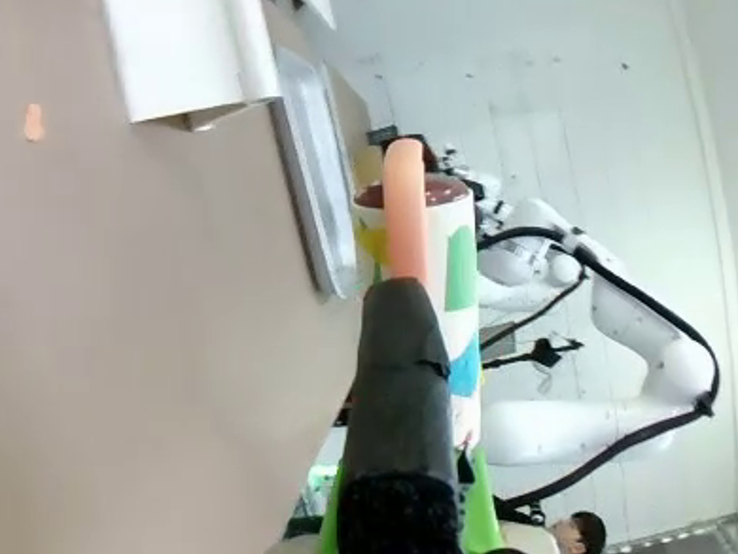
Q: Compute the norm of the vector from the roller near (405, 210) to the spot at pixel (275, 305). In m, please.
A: 0.532 metres.
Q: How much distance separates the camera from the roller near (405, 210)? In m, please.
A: 0.180 metres.
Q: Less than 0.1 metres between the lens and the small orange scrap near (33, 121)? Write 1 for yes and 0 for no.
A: 0
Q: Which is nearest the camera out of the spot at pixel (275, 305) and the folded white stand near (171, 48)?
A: The folded white stand near (171, 48).
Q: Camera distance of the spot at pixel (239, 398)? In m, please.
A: 0.537 metres.
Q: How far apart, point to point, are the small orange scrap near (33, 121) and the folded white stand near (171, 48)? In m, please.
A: 0.156 metres.
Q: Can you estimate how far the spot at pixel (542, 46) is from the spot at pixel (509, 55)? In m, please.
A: 0.214 metres.
